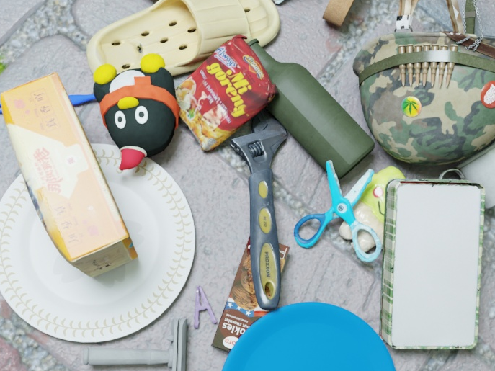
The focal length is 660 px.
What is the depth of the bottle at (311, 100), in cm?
84.4
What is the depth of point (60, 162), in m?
0.693
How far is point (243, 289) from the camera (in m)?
0.786
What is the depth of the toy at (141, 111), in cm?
79.5
